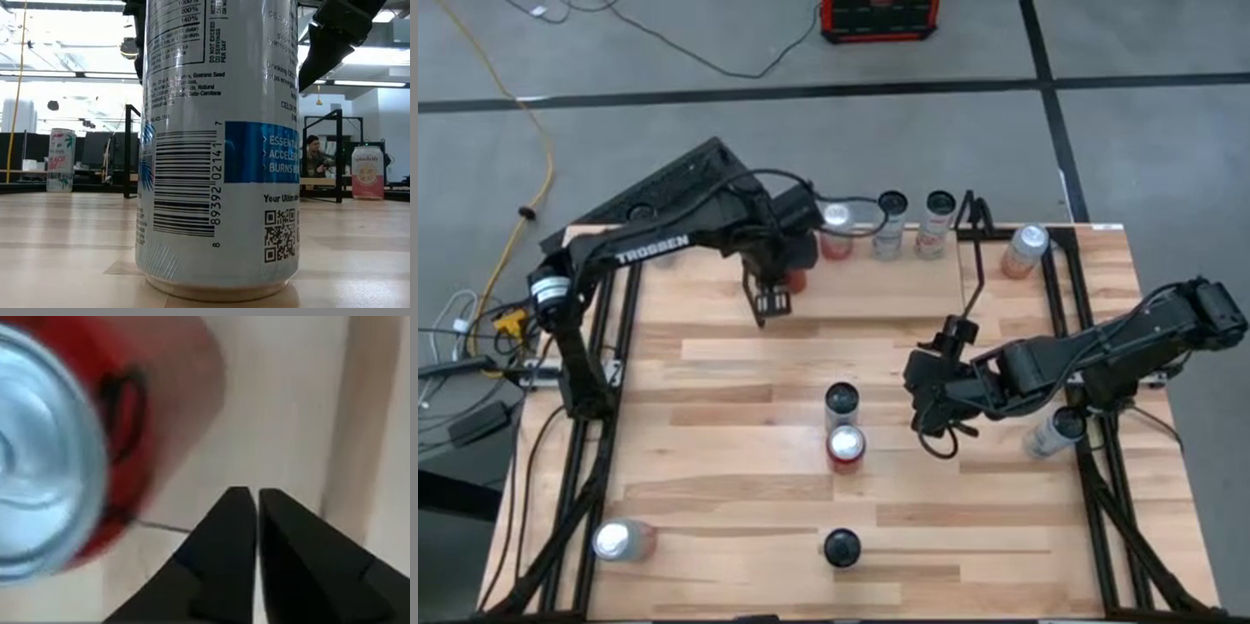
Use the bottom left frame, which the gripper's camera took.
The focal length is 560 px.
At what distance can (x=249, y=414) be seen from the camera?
21.9 centimetres

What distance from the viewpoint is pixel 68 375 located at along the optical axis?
10.3cm

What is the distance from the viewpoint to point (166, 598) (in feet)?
0.216

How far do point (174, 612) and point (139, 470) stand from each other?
60 millimetres

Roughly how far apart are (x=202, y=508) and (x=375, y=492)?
0.087 meters

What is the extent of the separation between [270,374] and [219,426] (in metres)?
0.029

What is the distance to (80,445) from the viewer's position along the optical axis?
10.6 centimetres

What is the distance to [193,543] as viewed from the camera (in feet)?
0.269

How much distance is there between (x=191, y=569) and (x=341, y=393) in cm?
19.8

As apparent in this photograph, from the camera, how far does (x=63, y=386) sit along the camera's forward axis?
0.103 metres

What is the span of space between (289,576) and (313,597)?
0.036 ft

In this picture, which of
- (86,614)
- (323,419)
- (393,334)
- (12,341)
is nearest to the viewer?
(12,341)

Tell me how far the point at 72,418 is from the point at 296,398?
0.126m

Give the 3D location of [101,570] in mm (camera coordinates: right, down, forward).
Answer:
(-55, 53, 306)

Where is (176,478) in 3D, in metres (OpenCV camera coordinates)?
(-0.012, 0.003, 0.232)

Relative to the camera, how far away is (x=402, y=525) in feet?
0.875

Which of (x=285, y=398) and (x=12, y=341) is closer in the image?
(x=12, y=341)

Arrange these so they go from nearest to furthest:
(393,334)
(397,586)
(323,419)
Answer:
(397,586), (323,419), (393,334)

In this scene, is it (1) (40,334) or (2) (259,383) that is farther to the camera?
(2) (259,383)

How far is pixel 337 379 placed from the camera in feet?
0.687

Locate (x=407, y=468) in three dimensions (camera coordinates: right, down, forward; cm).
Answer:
(9.3, -0.1, 25.9)

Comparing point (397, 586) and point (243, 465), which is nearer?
point (397, 586)

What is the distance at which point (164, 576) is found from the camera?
72mm
